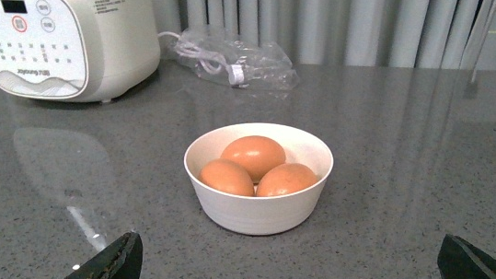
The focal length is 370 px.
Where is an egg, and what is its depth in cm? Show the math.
Location: (285, 179)
Endpoints: (257, 186), (313, 172)
Span in pixels = sqrt((313 - 257)**2 + (186 - 172)**2) = 58 px
True span ~ 4.4 cm
Distance from the camera = focal length * true span / span in pixels = 370 * 4.4 / 58 = 28.1 cm
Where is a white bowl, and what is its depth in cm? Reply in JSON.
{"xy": [250, 215], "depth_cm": 26.0}
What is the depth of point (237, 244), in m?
0.28
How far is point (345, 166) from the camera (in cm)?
37.5
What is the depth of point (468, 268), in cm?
8.8
